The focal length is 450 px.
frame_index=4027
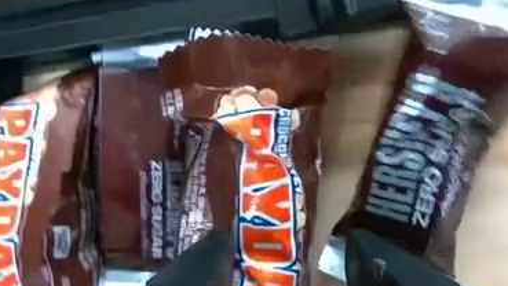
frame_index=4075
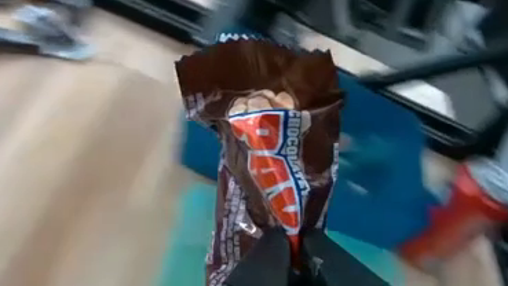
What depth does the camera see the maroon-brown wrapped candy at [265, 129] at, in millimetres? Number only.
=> 114
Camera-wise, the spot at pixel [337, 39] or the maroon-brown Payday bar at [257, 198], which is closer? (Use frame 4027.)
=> maroon-brown Payday bar at [257, 198]
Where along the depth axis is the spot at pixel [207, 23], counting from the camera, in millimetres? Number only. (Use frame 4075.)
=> 591
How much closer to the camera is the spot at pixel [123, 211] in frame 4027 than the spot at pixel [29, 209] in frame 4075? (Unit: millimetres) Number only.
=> 222
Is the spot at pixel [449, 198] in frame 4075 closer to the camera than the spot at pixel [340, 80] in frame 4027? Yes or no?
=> no
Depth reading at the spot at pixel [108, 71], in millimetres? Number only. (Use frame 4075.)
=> 490
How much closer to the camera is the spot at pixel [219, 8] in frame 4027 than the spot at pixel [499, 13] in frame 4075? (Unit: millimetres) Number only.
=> 3138
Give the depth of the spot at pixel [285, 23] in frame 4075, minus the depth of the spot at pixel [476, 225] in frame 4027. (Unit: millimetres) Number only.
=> 441
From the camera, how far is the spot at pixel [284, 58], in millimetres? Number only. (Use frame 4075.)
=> 123
